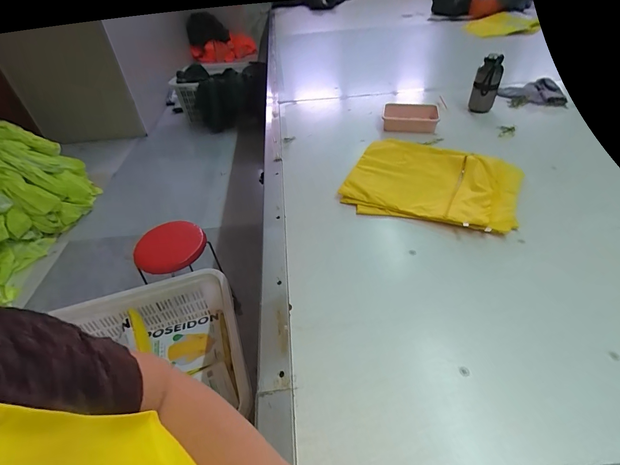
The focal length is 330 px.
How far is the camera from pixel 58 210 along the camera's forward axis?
1861 mm

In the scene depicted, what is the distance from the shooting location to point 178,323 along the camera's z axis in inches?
48.74

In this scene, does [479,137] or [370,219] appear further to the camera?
[479,137]

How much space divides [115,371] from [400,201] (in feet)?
2.128

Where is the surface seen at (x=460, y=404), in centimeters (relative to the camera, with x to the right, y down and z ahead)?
(20.5, 23.5, 44.5)

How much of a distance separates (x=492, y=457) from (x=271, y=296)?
0.380 meters

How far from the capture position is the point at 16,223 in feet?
5.682

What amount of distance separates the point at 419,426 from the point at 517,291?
0.301 m

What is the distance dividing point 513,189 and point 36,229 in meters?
2.219

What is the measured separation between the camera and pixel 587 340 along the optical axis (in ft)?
1.642

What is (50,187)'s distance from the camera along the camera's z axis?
185.5 cm

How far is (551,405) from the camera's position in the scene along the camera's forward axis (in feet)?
1.439

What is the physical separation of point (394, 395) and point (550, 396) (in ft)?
0.687

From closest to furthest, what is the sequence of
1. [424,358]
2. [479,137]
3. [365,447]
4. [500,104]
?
1. [365,447]
2. [424,358]
3. [479,137]
4. [500,104]

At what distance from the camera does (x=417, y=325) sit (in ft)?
1.750

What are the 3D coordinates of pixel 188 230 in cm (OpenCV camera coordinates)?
(-46.3, -0.8, 124.7)

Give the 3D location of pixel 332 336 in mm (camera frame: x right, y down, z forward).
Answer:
(36, 168, 528)

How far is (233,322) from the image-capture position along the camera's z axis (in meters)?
1.184

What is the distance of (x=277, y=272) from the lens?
627mm

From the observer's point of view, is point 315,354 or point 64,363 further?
point 315,354

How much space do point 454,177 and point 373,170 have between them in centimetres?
19.9

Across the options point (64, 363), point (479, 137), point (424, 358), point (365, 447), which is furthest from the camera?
point (479, 137)

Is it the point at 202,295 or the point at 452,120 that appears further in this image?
the point at 202,295
